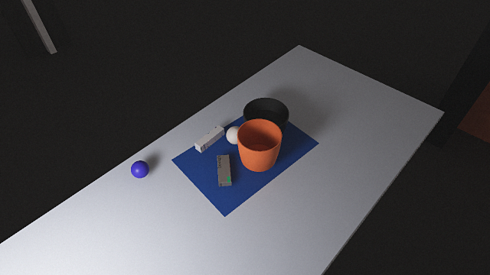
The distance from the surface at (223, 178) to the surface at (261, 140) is 151 mm.
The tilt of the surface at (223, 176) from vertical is 90°.
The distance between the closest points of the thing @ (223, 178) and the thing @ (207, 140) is 45 mm.
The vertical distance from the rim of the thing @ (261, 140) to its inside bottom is 85 mm.
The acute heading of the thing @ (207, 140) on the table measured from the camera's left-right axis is 49°.
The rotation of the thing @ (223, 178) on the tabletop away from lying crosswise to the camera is 84°.
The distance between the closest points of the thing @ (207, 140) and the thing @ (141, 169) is 125 mm.
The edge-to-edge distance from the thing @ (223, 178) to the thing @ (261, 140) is 27 mm.
